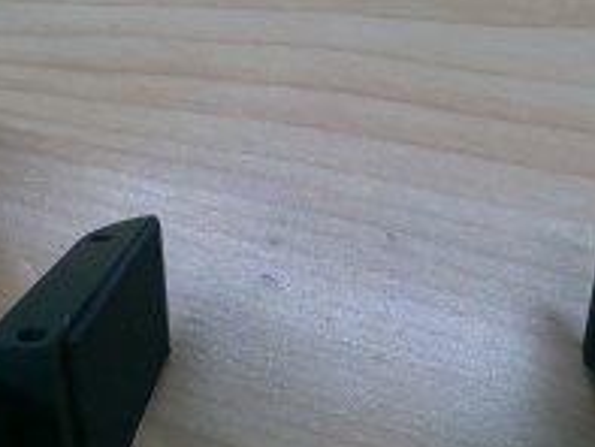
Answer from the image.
Which is closer to the camera if you compare the point at (x=508, y=146) and the point at (x=508, y=369)? Reply in plain English.
Answer: Looks like the point at (x=508, y=369).
Is the point at (x=243, y=40) or the point at (x=514, y=354) the nearer one? Reply in plain English.
Answer: The point at (x=514, y=354), I think.
Would you say the point at (x=336, y=98) sits under 24 centimeters away from the camera? True or false?
Answer: true
What's the depth of the point at (x=225, y=191) in this frame? Round it. Reply in plain English.
Answer: About 12 centimeters from the camera.
Find the depth of the point at (x=394, y=330). Round it. Reply in plain English.
Answer: About 10 centimeters.
